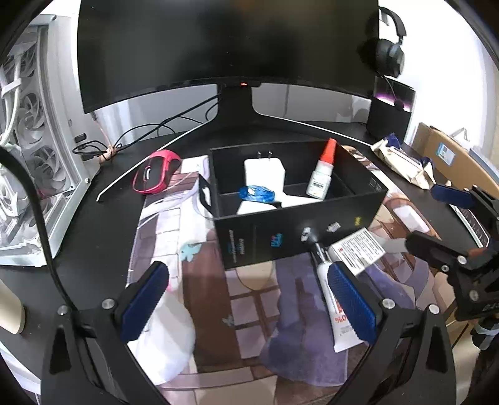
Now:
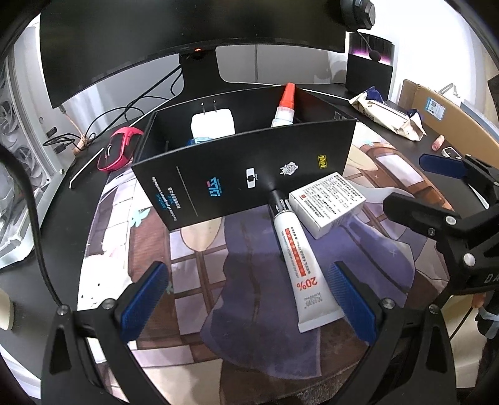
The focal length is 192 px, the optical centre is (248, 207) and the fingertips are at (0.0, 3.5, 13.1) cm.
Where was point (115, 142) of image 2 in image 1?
[154, 165]
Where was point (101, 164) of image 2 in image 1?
[138, 186]
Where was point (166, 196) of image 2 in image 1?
[235, 244]
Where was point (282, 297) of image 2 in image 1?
[322, 328]
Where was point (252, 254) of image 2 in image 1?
[300, 294]
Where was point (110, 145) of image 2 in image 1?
[149, 168]
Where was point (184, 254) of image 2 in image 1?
[241, 291]
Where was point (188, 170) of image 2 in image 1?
[261, 227]
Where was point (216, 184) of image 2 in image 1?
[278, 238]
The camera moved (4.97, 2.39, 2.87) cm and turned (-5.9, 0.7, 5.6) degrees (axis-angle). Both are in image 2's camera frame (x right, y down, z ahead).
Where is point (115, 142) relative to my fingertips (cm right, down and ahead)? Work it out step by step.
Same point in image 1: (154, 165)
Lens distortion: too large to triangulate
Depth by eye ≈ 23.2 cm
Right of the camera ≈ -20.5 cm
Down from the camera ≈ -10.1 cm
From the fingertips = (right, down, depth) − fingertips = (-20.5, -10.1, 23.2) − (0.0, 3.5, 13.1) = (-20.5, -13.6, 10.1) cm
Is that point where the fingertips would close? no
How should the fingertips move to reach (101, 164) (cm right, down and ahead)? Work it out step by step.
Same point in image 1: (138, 186)
Lens distortion: too large to triangulate
Depth by eye ≈ 22.6 cm
Right of the camera ≈ -22.6 cm
Down from the camera ≈ -6.6 cm
From the fingertips = (right, down, depth) − fingertips = (-22.6, -6.6, 22.6) − (0.0, 3.5, 13.1) = (-22.6, -10.1, 9.5) cm
Is that point where the fingertips would close? no
